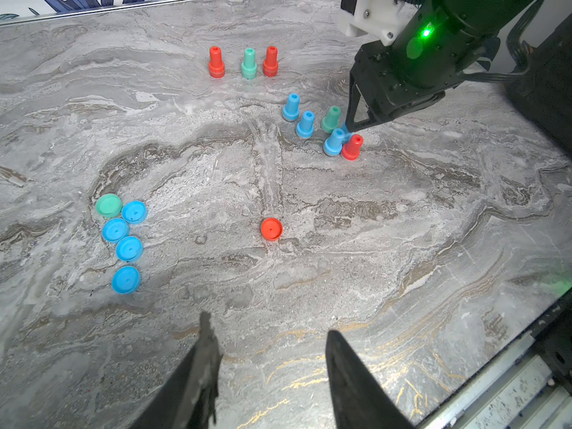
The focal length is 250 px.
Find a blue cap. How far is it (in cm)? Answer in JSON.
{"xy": [127, 277], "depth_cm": 25.6}
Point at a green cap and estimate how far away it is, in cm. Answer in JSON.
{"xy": [329, 123], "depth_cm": 36.4}
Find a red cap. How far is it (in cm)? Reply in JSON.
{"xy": [215, 52], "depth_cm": 37.9}
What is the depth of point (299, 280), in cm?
27.9
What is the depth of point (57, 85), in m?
0.362
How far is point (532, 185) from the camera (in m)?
0.376
